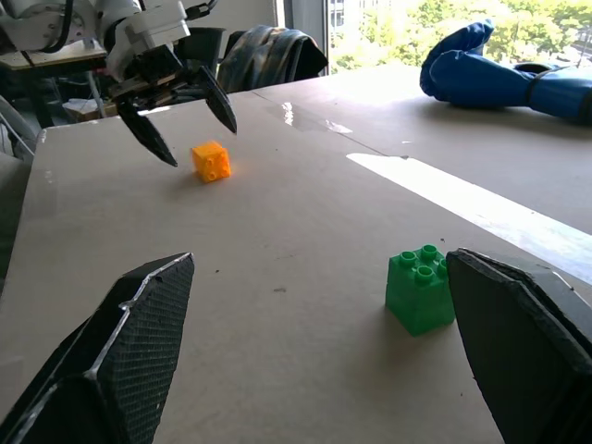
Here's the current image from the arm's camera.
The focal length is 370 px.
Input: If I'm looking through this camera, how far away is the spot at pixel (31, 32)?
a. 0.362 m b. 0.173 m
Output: a
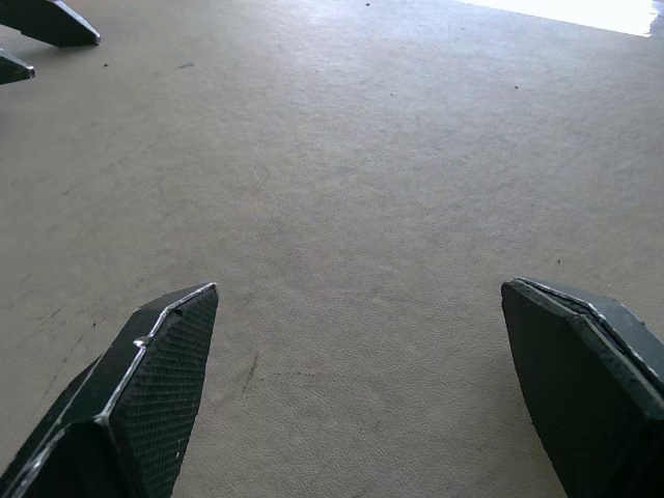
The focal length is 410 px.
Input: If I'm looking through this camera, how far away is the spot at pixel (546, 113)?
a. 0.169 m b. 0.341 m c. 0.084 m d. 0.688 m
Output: a
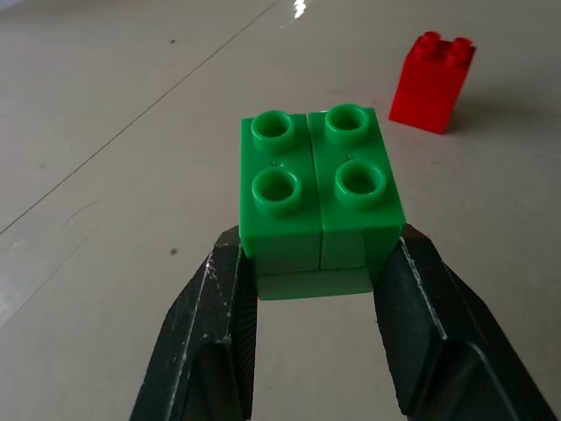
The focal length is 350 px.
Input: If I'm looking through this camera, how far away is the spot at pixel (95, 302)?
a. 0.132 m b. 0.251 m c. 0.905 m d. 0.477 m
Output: a
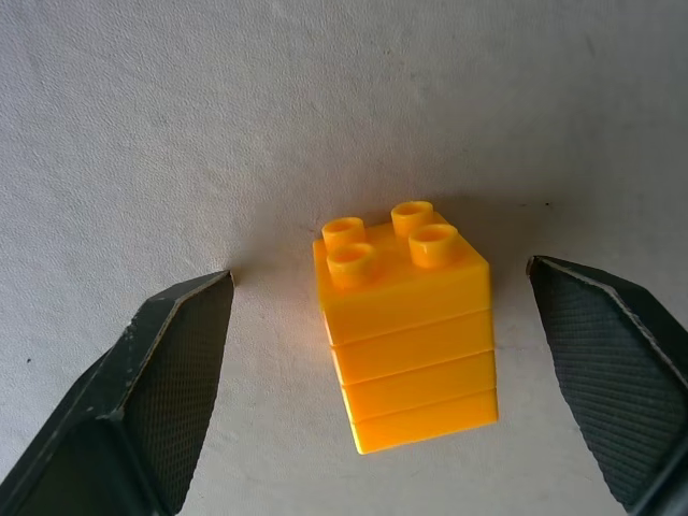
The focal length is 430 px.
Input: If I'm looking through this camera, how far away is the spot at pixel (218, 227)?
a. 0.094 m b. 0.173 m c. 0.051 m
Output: a
